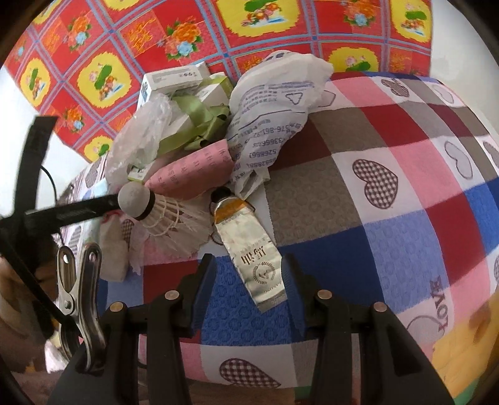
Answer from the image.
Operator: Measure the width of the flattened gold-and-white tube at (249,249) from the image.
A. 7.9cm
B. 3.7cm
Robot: B
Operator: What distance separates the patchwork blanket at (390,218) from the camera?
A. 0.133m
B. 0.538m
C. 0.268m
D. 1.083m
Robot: A
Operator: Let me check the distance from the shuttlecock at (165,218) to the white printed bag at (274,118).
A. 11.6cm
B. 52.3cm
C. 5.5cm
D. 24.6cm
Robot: A
